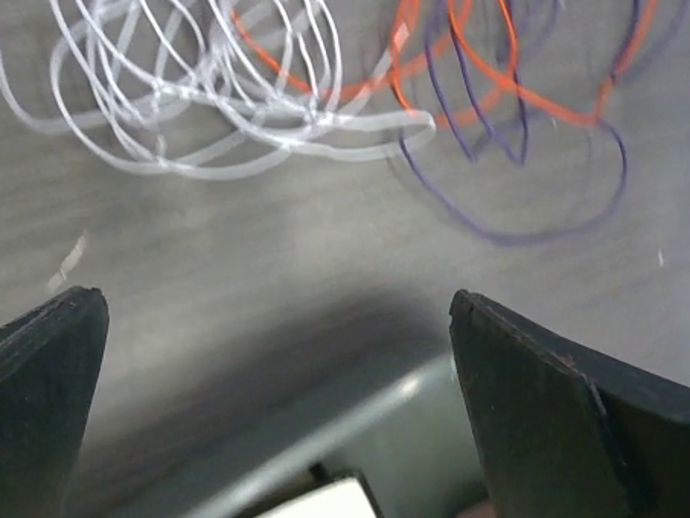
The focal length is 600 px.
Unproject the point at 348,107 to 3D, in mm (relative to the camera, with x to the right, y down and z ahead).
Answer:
(1, -66, 258)

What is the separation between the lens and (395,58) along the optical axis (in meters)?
0.262

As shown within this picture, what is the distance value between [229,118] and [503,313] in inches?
6.01

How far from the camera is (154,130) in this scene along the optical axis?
22.6 cm

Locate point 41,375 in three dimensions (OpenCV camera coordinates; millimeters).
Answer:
(-56, 22, 107)

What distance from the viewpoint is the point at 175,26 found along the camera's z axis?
0.222 m

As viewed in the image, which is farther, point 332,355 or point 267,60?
point 332,355

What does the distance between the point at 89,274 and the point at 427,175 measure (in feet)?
0.506

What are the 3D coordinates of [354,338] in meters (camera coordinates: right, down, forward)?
(0.004, 0.037, 0.279)

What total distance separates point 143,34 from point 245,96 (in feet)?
0.151

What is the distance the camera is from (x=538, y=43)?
0.956ft

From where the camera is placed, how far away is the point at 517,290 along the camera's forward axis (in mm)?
313

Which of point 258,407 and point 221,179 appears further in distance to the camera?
point 258,407

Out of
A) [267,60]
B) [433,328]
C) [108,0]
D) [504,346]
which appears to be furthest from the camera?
[433,328]

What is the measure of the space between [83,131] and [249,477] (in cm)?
13.9

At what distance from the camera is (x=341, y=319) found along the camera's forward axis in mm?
275

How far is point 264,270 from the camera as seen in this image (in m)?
0.255

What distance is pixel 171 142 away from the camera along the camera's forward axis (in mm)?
230

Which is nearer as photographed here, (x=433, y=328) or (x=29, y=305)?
(x=29, y=305)

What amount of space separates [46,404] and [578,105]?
0.283 metres

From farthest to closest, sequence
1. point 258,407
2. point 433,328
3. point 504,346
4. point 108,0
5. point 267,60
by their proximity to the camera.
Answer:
point 433,328
point 258,407
point 267,60
point 108,0
point 504,346

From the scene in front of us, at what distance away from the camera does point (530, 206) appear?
30.7 cm

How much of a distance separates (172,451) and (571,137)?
243 millimetres
